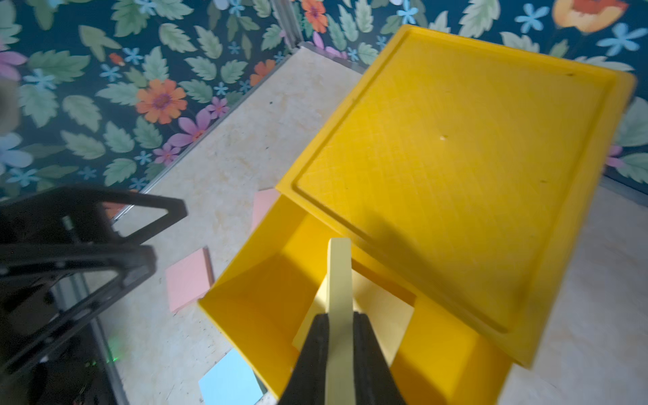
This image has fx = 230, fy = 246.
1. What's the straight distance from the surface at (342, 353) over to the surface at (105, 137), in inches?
27.1 in
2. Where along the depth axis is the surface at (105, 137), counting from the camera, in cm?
50.2 cm
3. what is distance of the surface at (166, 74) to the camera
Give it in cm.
52.4 cm
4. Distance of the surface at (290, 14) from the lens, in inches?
23.5 in
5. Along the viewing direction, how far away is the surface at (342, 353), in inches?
2.9 in
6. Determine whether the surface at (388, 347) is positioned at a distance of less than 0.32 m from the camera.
Yep
